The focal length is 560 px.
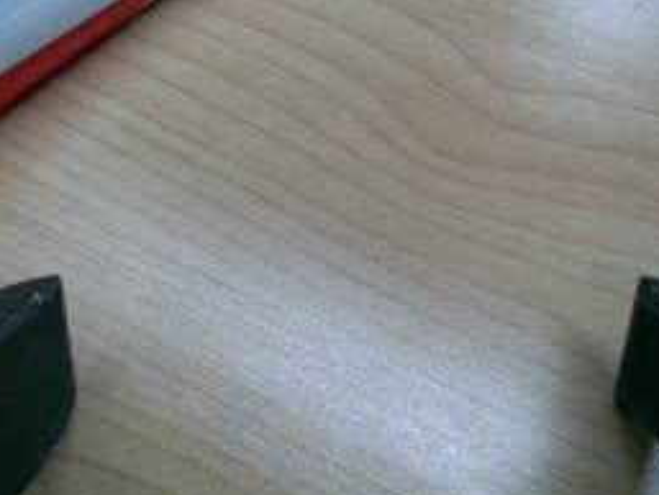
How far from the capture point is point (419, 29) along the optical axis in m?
0.141

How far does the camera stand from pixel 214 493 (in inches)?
3.51

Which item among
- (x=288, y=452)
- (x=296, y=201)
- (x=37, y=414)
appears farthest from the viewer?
(x=296, y=201)

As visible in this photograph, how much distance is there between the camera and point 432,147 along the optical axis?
124mm

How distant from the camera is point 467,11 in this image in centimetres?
14.5

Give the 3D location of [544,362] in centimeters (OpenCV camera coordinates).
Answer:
(3.9, 2.1, 10.3)

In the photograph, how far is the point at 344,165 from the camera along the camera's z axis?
121 mm

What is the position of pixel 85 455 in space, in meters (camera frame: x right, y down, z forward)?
(-0.041, 0.035, 0.091)

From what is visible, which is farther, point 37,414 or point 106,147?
point 106,147

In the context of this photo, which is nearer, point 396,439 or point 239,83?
point 396,439

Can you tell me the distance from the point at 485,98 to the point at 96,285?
9.5 cm

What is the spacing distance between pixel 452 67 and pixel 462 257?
5.0 cm

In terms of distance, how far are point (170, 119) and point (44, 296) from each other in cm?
6.1

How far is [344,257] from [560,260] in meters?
0.043

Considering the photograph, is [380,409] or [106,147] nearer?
[380,409]

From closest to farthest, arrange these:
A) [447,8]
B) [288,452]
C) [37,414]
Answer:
[37,414] → [288,452] → [447,8]

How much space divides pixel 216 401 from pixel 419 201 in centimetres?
5.7

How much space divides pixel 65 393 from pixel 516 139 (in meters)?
0.104

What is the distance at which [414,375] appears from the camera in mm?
100

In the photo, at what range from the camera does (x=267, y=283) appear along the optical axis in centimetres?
10.7

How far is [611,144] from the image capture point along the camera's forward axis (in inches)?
5.00

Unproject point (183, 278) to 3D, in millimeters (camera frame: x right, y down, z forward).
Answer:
(-28, 6, 106)

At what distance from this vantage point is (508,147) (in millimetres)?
125
